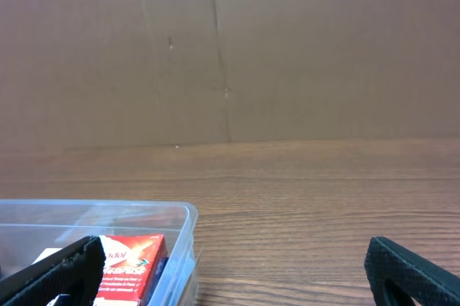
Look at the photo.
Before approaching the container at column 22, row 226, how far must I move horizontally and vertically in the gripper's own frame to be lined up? Left by 249mm, down by 145mm.
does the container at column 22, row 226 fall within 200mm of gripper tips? No.
